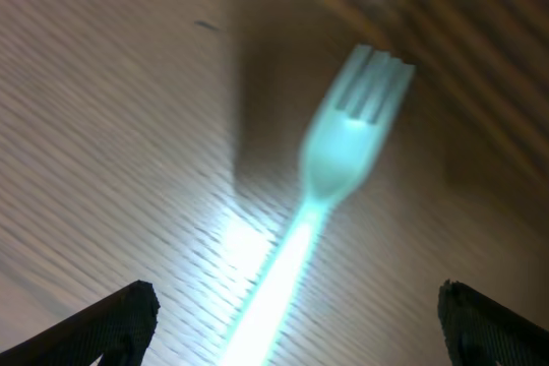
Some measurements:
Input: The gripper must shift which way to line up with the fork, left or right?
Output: right
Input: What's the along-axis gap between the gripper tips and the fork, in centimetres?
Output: 5.4
